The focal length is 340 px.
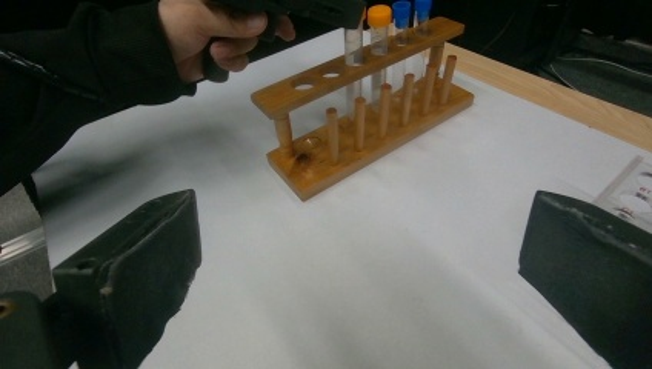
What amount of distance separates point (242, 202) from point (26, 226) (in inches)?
51.18

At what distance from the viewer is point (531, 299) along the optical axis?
23.3 cm

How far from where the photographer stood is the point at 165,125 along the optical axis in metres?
0.414

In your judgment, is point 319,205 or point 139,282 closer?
point 139,282

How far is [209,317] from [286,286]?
59 millimetres

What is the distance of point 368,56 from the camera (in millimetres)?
319

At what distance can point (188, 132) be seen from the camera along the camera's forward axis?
0.399 m

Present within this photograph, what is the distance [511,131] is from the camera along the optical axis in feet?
1.176

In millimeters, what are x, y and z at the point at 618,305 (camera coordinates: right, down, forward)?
(57, 23, 64)

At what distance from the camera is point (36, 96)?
0.253 meters

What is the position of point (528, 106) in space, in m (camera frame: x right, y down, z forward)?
(0.235, -0.089, 0.385)

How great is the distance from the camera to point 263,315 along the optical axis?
23.8 cm

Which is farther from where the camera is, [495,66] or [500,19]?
[500,19]

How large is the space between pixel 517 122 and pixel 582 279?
348mm

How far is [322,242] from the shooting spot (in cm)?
27.9

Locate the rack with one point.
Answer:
(369, 123)

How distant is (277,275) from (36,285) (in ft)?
3.754

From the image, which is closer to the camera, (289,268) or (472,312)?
(472,312)
